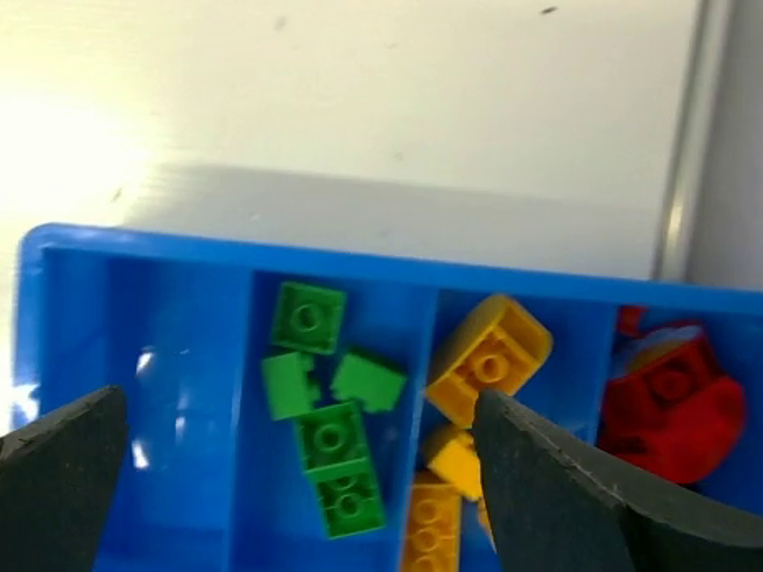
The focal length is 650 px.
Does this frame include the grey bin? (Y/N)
N
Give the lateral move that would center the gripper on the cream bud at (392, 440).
I can't see the cream bud here.
